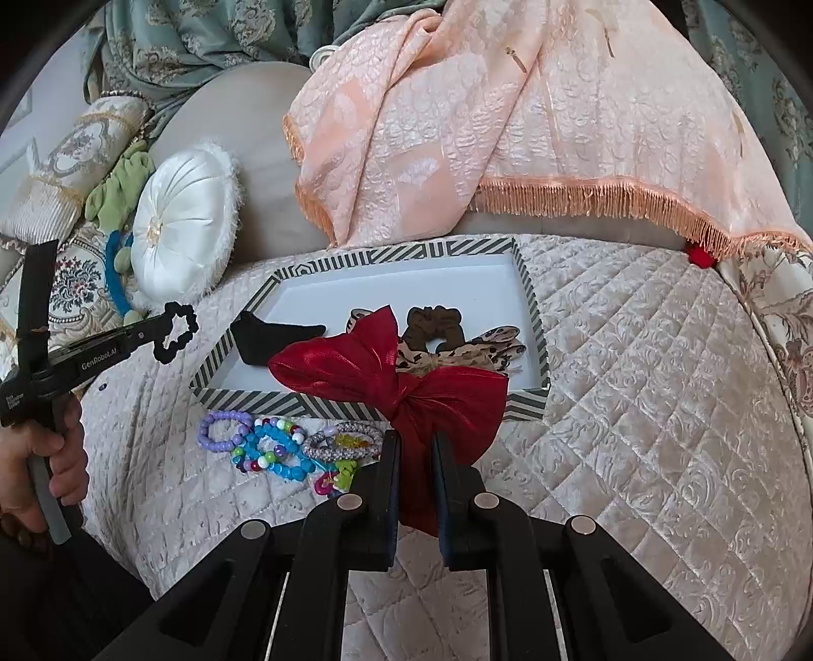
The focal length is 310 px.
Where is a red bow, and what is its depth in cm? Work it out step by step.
Pixel: (461, 402)
Opposite edges: (285, 348), (473, 462)
Size in the image = √((473 − 285)² + (462 − 348)²) = 220 px
Real size ≈ 9.5 cm
Distance from the camera = focal length × real size / size in the image = 310 × 9.5 / 220 = 13.4 cm
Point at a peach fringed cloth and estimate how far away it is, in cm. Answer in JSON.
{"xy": [503, 106], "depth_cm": 29.5}
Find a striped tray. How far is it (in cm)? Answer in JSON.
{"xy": [526, 404], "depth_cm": 19.4}
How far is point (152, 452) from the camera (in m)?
0.255
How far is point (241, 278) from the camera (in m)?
0.543
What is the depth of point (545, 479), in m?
0.176
